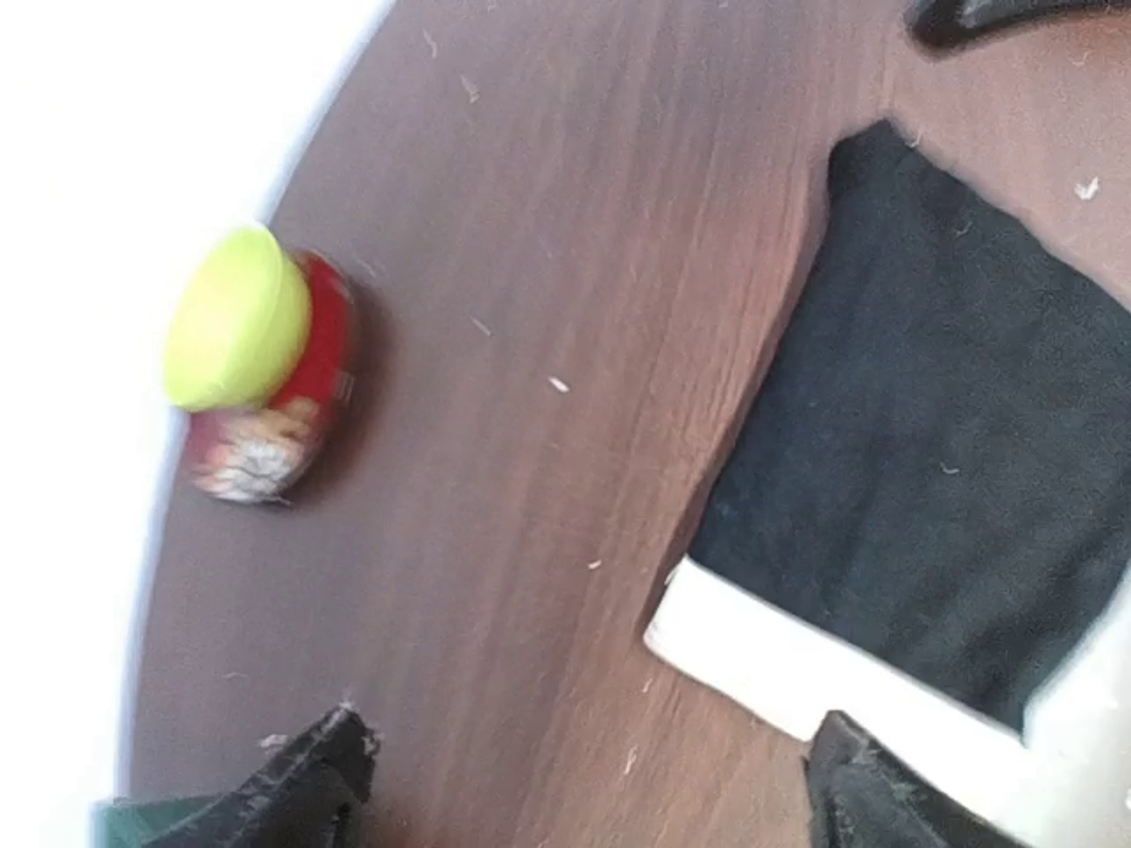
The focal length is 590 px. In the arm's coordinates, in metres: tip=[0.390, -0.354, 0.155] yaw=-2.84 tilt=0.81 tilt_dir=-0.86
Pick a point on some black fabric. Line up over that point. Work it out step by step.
Black fabric: at (921, 493)
Spot straight below the gripper: (719, 679)
Gap right in the image ~ 0.082 m
Gap up in the image ~ 0.065 m
Image right, in the arm's axes = (cos(yaw), sin(yaw)) = (cos(-2.84), sin(-2.84)) = (-0.955, -0.297)
Image up, in the arm's axes = (-sin(yaw), cos(yaw)) = (0.297, -0.955)
Move = gap right * image right + gap up * image up = 0.082 * (-0.955, -0.297) + 0.065 * (0.297, -0.955) = (-0.059, -0.086) m
New position = tip + move = (0.390, -0.354) + (-0.059, -0.086) = (0.331, -0.440) m
Distance to move = sqrt((-0.059)**2 + (-0.086)**2) = 0.104 m
Lined up to begin with (within 0.02 m)? 0.104 >= 0.02, so no
